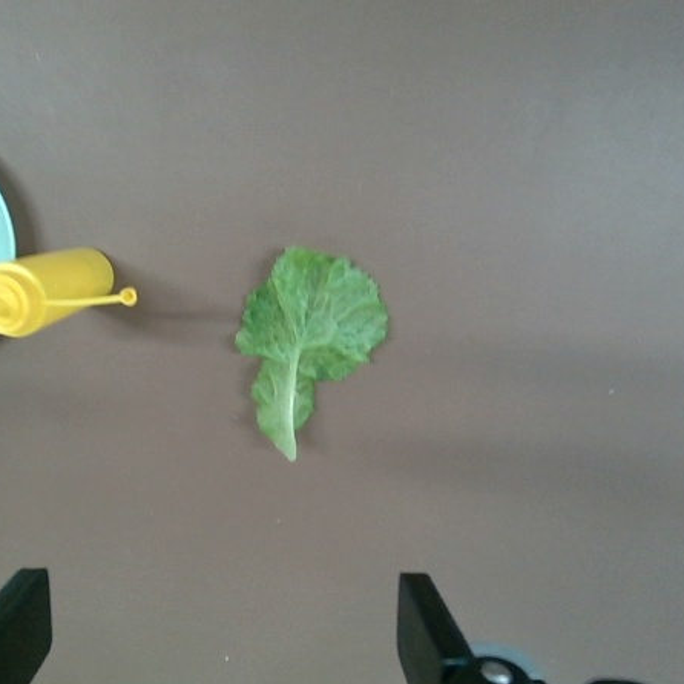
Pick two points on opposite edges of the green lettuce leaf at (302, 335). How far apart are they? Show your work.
Real size ≈ 13.7 cm
Edges: (255, 399), (353, 268)
Size in the image = √((353 − 255)² + (399 − 268)²) = 164 px
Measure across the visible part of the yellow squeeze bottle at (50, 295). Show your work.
Real size ≈ 4.7 cm
Edges: (38, 254), (57, 319)
Size in the image = √((57 − 38)² + (319 − 254)²) = 68 px
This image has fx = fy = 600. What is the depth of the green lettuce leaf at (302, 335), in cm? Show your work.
Depth = focal length × real size / size in the image = 600 × 13.7 / 164 = 50.1 cm
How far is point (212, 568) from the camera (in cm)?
58.1
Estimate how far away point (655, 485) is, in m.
0.53
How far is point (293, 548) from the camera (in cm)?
57.0
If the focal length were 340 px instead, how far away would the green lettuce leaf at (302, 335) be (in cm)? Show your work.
Depth = focal length × real size / size in the image = 340 × 13.7 / 164 = 28.4 cm
